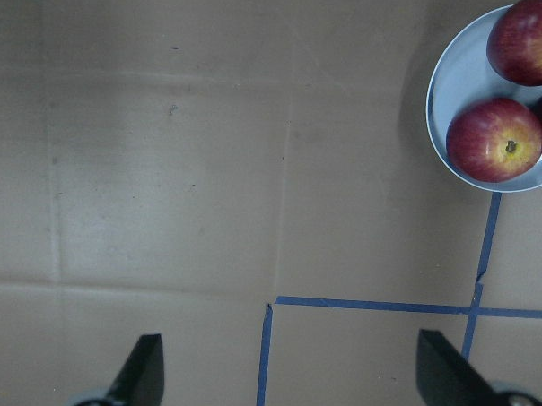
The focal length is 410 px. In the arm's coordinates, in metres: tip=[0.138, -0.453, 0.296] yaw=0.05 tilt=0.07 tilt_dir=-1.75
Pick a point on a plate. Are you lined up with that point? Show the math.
Plate: at (465, 79)
Spot straight below the gripper: (272, 202)
Gap right in the image: about 0.196 m
Gap up in the image: about 0.126 m
Image right, in the arm's axes = (cos(yaw), sin(yaw)) = (cos(0.05), sin(0.05)) = (0.999, 0.050)
Image up, in the arm's axes = (-sin(yaw), cos(yaw)) = (-0.050, 0.999)
Move = gap right * image right + gap up * image up = 0.196 * (0.999, 0.050) + 0.126 * (-0.050, 0.999) = (0.190, 0.136) m
Goal = tip + move = (0.138, -0.453) + (0.190, 0.136) = (0.328, -0.317) m
Distance to move = sqrt(0.190^2 + 0.136^2) = 0.234 m
Lined up (within 0.02 m)? 0.234 >= 0.02, so no
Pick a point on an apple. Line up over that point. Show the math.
Apple: at (494, 135)
Spot straight below the gripper: (272, 202)
Gap right in the image: about 0.195 m
Gap up in the image: about 0.071 m
Image right, in the arm's axes = (cos(yaw), sin(yaw)) = (cos(0.05), sin(0.05)) = (0.999, 0.050)
Image up, in the arm's axes = (-sin(yaw), cos(yaw)) = (-0.050, 0.999)
Move = gap right * image right + gap up * image up = 0.195 * (0.999, 0.050) + 0.071 * (-0.050, 0.999) = (0.191, 0.081) m
Goal = tip + move = (0.138, -0.453) + (0.191, 0.081) = (0.329, -0.372) m
Distance to move = sqrt(0.191^2 + 0.081^2) = 0.207 m
Lined up before the move (within 0.02 m)? 0.207 >= 0.02, so no
